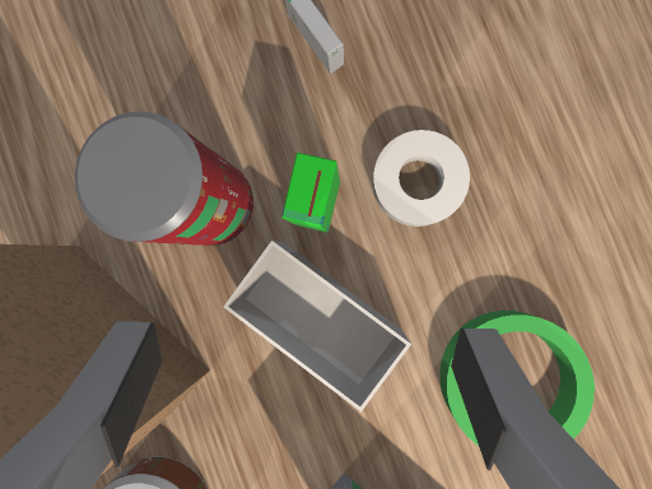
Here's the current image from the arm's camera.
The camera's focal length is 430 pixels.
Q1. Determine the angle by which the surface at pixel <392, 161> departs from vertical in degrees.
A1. 90

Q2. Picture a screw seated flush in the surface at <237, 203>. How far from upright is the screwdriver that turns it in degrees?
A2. 90

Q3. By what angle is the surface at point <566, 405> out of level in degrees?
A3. 90

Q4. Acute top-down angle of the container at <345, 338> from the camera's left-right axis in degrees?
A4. 36

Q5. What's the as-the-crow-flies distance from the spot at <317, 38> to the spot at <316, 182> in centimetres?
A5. 11.6

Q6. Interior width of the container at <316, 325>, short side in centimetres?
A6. 5.0

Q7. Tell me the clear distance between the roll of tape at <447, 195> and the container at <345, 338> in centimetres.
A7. 6.3

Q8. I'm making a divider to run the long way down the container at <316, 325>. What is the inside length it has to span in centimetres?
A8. 10.7

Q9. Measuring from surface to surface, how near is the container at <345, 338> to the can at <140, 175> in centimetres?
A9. 3.0

